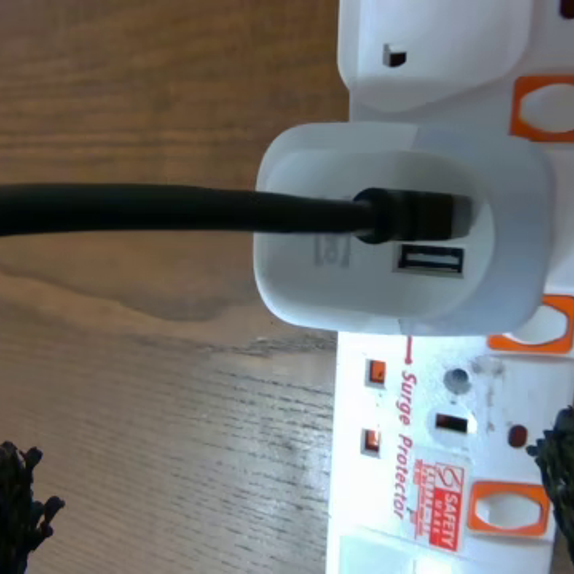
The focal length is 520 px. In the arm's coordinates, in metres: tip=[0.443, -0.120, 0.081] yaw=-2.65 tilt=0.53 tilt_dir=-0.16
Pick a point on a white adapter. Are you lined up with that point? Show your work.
White adapter: pixel (458, 286)
Spot straight below the gripper: (364, 376)
Offset right in the picture ≈ 0.028 m
Offset up in the picture ≈ 0.033 m
Picture right, in the arm's axes = (cos(yaw), sin(yaw)) = (cos(-2.65), sin(-2.65)) = (-0.882, -0.472)
Picture up, in the arm's axes = (-sin(yaw), cos(yaw)) = (0.472, -0.882)
Move = offset right · picture right + offset up · picture up = 0.028 · (-0.882, -0.472) + 0.033 · (0.472, -0.882) = (-0.009, -0.042) m
Target = tip + move = (0.443, -0.120) + (-0.009, -0.042) = (0.434, -0.162) m
Distance to move = √((-0.009)² + (-0.042)²) = 0.043 m
Lined up (within 0.02 m)? 0.043 ≥ 0.02, so no
